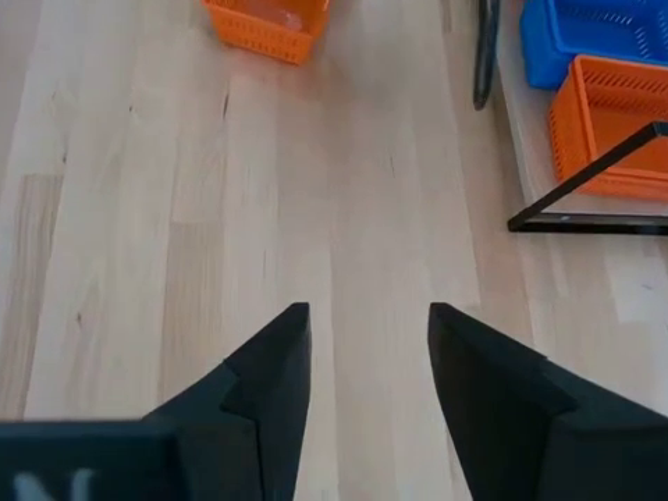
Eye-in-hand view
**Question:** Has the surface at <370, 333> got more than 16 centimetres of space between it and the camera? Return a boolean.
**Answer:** True

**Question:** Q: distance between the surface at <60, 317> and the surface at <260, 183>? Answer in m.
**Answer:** Straight line: 0.206 metres.

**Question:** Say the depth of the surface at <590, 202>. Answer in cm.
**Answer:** That's 41.9 centimetres.

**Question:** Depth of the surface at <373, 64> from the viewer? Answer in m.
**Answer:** Approximately 0.491 metres.

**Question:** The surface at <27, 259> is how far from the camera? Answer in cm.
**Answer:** I'd say 37.5 centimetres.

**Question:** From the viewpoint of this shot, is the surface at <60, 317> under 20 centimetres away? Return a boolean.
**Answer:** False

